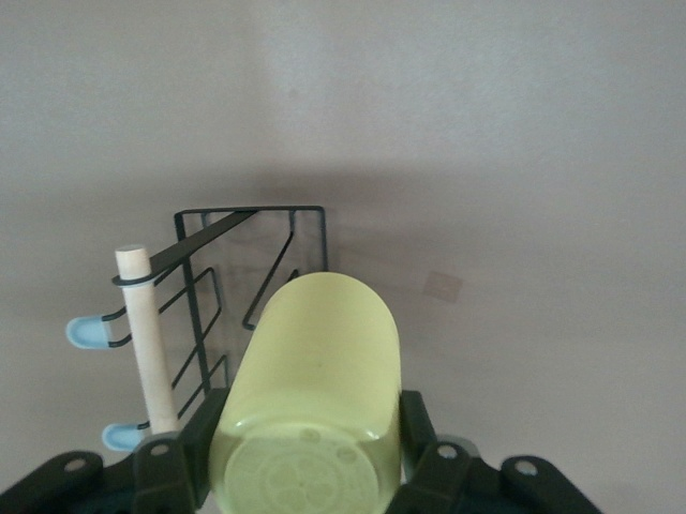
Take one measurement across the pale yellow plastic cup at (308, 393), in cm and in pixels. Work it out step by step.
Physical size ≈ 5.5 cm
Opposite edges: (229, 393), (399, 393)
Apparent size = 399 - 229 = 170 px
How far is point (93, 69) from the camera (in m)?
0.337
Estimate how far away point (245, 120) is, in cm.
33.6
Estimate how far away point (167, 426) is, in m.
0.218
